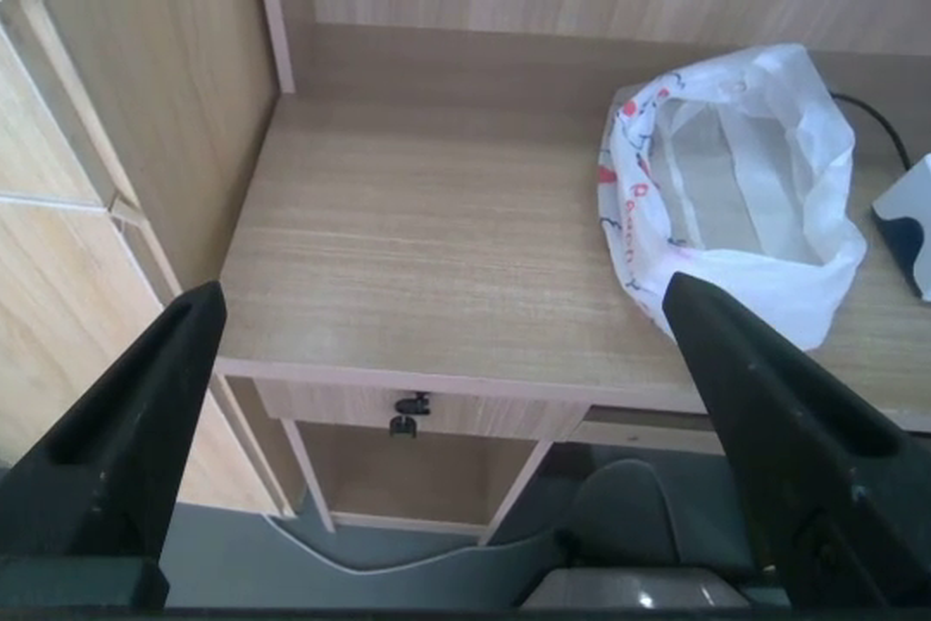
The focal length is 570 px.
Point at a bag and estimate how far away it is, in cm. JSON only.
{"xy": [726, 173], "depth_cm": 55.6}
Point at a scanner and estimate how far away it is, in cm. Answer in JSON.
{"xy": [914, 206], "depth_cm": 48.4}
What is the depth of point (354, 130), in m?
0.580
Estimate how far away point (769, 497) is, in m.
0.095
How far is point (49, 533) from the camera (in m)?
0.070
